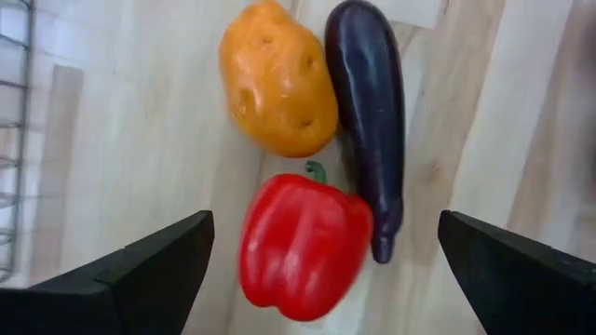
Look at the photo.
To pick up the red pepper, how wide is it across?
6.4 cm

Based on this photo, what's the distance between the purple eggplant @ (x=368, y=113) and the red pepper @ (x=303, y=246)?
8.7 cm

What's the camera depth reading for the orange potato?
16.0 cm

